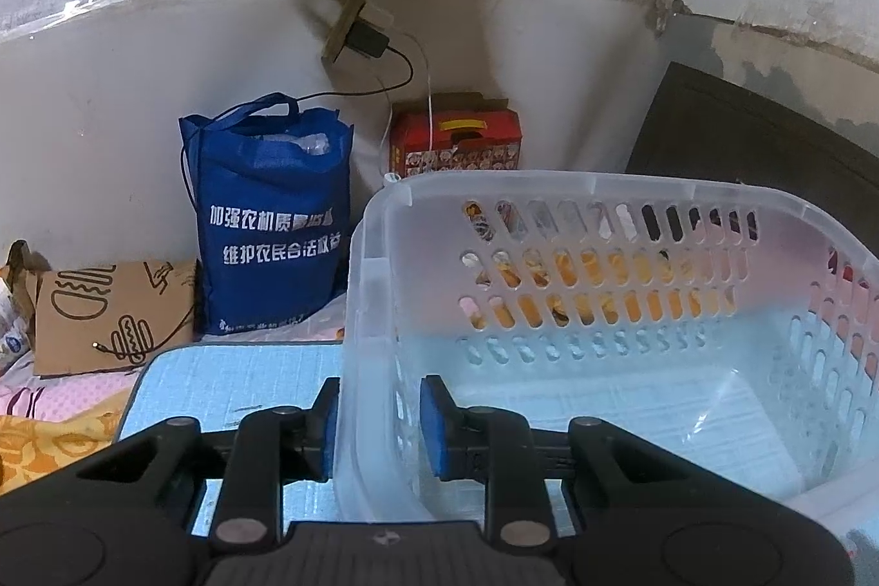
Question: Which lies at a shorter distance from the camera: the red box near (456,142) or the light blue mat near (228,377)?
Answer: the light blue mat

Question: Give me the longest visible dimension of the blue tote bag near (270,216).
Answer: 14.7 inches

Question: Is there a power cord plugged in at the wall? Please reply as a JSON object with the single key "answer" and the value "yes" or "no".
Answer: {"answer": "yes"}

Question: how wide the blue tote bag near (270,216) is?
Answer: 9.4 inches

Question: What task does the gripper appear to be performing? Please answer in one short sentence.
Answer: The gripper appears to be grasping or moving a translucent plastic basket by its edge.

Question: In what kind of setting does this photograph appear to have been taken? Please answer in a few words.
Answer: A cluttered indoor room

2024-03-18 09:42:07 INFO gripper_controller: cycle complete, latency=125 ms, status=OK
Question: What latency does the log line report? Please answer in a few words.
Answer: 125 ms

